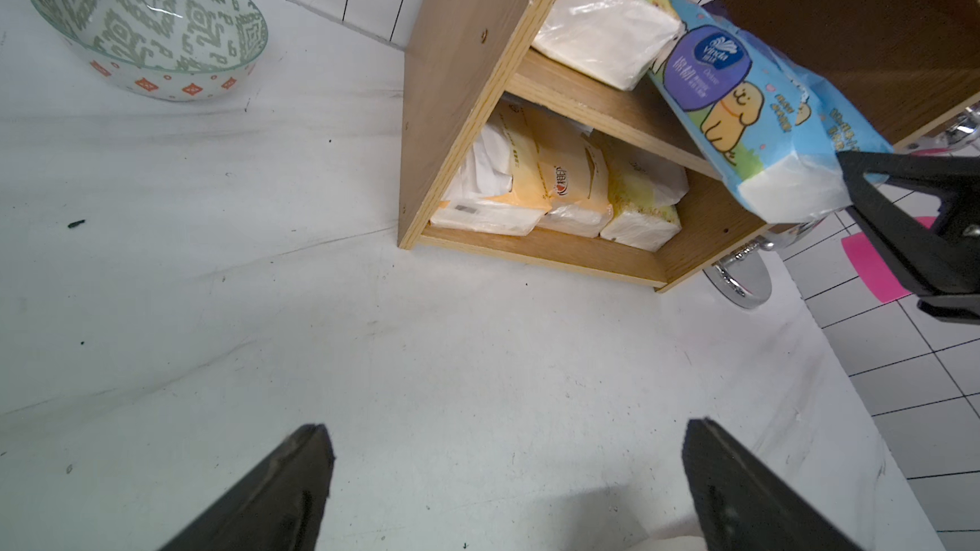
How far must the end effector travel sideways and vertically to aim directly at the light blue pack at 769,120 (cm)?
Right by 13.7 centimetres; up by 4.5 centimetres.

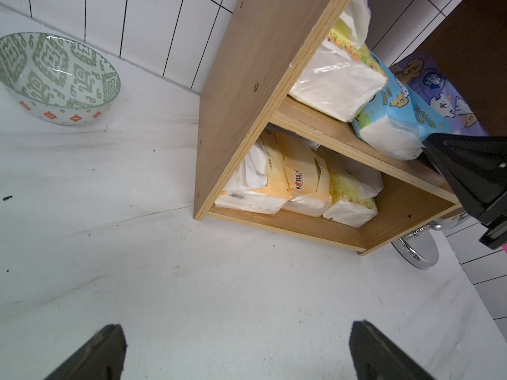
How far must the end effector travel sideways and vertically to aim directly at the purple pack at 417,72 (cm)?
Right by 23.5 centimetres; up by 8.2 centimetres.

